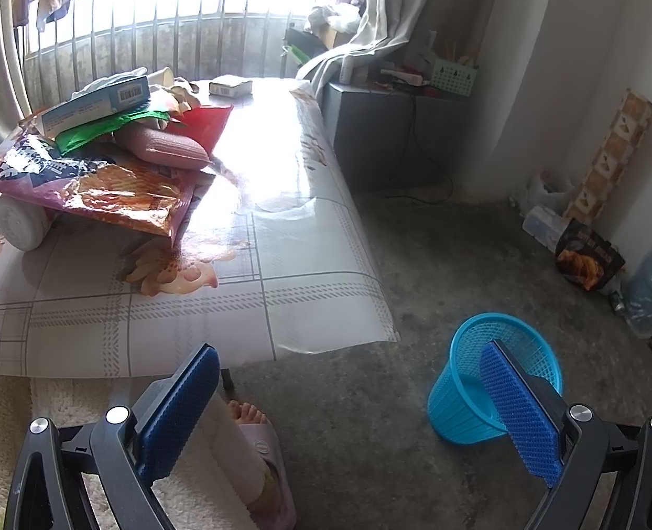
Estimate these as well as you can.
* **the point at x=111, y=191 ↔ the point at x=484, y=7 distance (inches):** 58.0
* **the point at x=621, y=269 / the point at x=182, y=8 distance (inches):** 110.3
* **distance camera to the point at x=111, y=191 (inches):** 8.8
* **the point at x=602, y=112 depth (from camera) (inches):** 38.7
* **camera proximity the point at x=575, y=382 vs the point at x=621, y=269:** point at x=575, y=382
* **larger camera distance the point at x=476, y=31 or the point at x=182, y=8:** point at x=182, y=8
